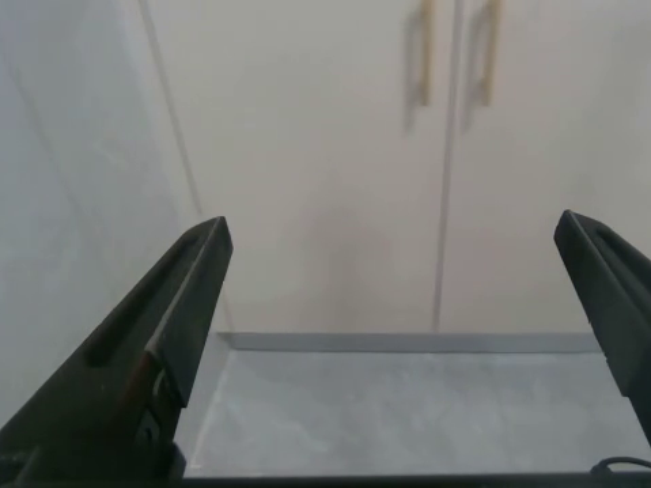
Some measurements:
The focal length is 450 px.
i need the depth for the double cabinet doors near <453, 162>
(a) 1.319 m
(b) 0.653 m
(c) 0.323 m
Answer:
(b)
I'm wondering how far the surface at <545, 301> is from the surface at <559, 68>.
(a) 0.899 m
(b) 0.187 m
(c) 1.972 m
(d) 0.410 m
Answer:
(d)
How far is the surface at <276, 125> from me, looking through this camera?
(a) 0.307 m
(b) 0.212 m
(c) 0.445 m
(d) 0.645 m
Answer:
(d)
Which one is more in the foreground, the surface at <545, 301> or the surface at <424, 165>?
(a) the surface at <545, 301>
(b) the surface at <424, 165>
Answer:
(b)
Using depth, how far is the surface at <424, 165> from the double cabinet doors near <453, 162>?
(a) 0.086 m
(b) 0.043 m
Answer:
(b)
